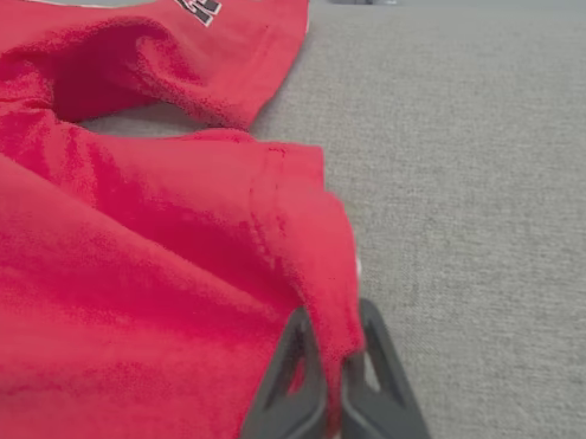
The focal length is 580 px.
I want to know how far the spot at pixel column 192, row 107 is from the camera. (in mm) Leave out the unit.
220
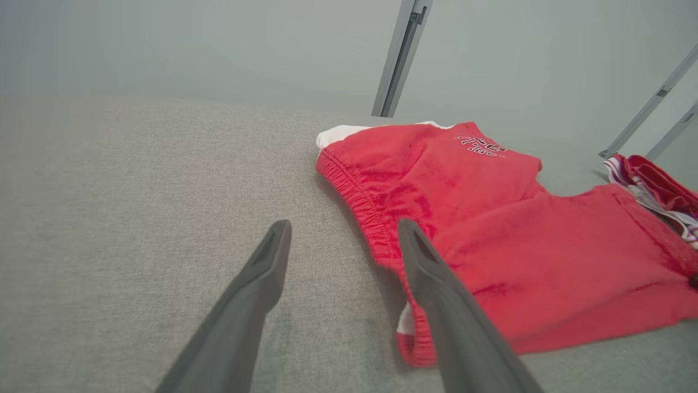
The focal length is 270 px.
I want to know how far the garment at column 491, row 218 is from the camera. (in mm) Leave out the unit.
200
